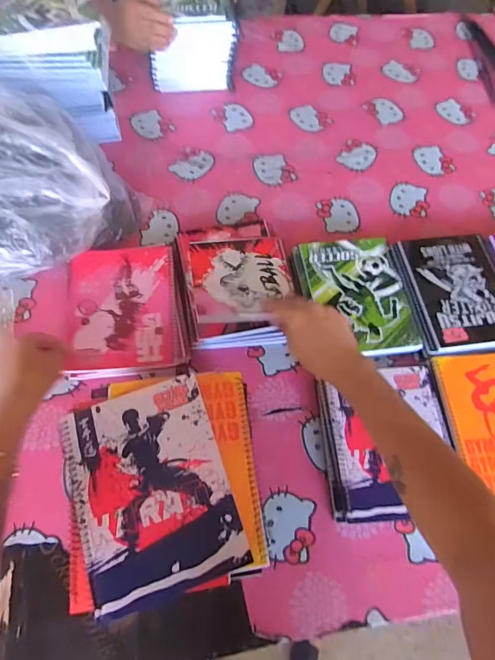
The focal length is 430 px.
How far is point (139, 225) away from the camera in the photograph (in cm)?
73.6

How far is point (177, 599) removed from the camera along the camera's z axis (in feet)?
1.663

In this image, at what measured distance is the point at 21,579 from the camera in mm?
504

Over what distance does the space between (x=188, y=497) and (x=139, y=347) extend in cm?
24.4

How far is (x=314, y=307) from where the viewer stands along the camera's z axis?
20.91 inches

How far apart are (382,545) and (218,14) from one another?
929 mm

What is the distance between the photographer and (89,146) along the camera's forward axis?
0.648 metres

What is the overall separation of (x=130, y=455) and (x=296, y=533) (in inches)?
9.73

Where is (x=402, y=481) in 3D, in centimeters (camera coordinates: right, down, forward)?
(15.4, 15.0, 42.3)

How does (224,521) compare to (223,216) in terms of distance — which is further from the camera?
(223,216)

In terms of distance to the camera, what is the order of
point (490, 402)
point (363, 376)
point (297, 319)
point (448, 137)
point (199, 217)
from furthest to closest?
point (448, 137) → point (199, 217) → point (490, 402) → point (297, 319) → point (363, 376)

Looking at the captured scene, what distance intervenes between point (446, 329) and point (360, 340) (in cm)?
14.0

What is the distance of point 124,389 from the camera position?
0.470 metres

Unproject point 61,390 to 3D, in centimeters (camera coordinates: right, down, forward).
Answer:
(-26.2, 8.5, 60.2)

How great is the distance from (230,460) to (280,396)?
18.7 cm

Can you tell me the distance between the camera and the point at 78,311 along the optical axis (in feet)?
2.001

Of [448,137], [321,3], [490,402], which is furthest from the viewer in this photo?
[321,3]

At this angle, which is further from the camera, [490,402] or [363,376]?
[490,402]

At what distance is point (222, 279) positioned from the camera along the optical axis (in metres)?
0.646

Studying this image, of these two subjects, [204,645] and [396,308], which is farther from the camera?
[396,308]

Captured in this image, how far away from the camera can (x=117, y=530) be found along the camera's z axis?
407 millimetres

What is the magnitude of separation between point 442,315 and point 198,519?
1.548ft

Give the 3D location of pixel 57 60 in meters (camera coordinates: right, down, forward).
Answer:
(-0.291, -0.414, 0.656)
